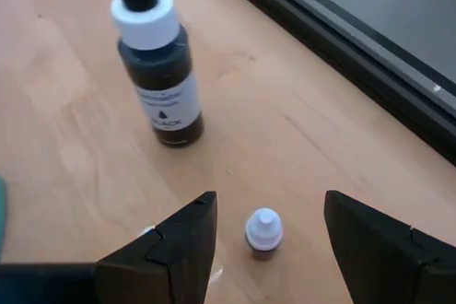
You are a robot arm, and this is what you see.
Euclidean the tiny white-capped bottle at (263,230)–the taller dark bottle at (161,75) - 4 inches.
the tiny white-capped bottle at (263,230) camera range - 6 inches.
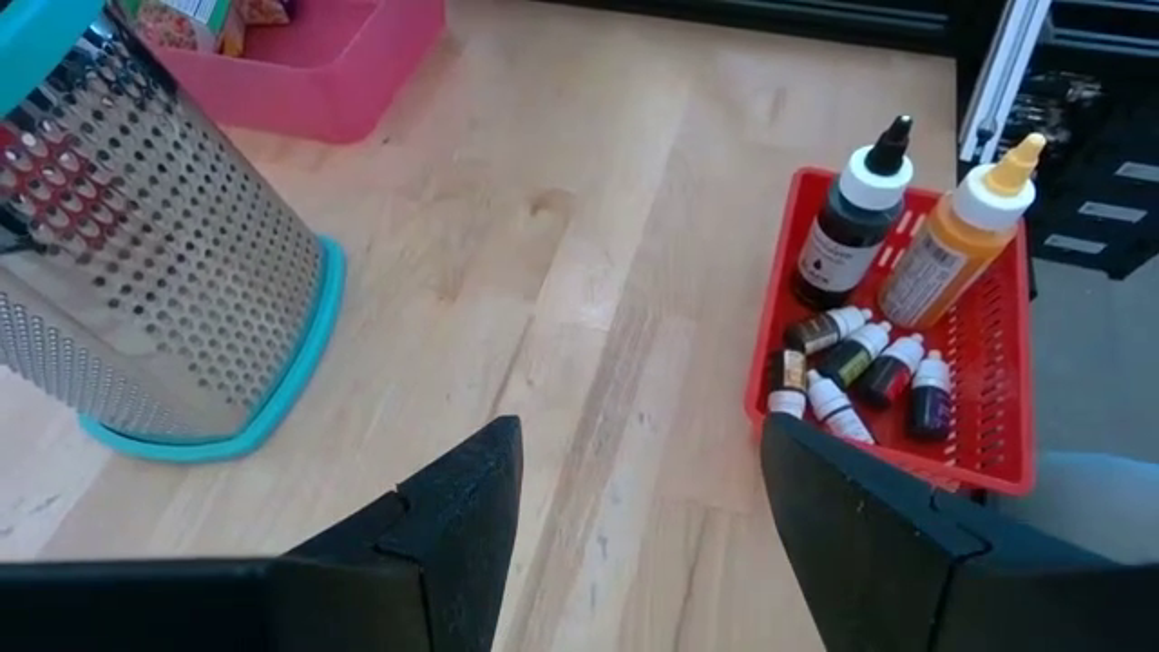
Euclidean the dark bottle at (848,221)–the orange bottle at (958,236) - 2 inches.
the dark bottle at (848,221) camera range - 11 inches.
